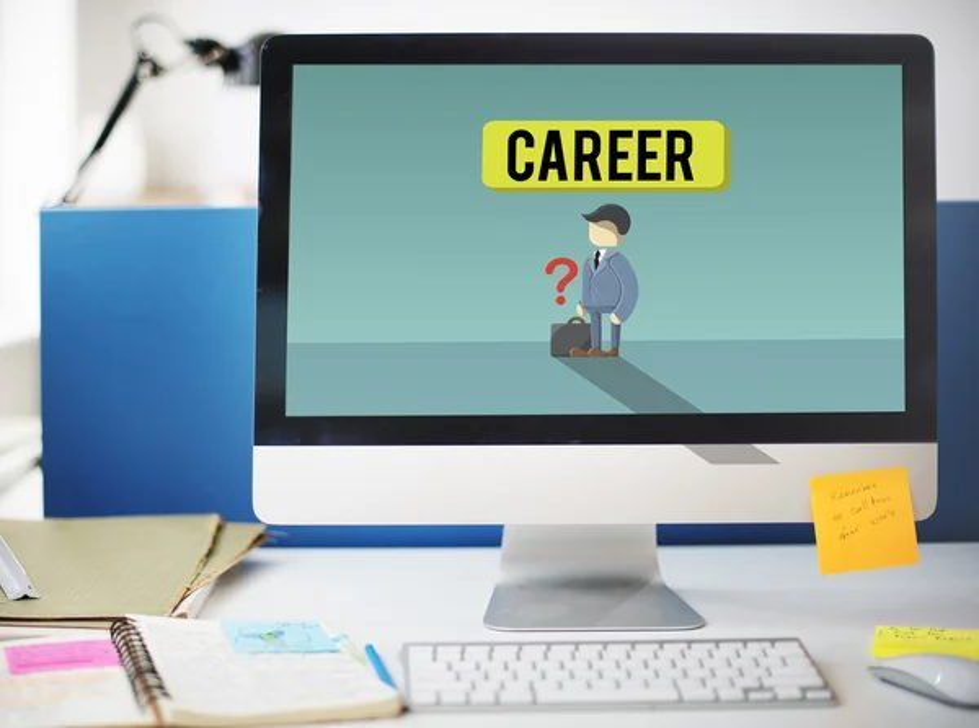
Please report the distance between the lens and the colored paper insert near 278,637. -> about 1.14 m
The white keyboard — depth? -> about 1.07 m
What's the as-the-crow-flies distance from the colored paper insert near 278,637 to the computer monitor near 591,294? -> about 0.33 m
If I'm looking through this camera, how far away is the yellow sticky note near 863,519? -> about 1.21 m
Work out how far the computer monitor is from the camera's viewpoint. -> about 1.19 m
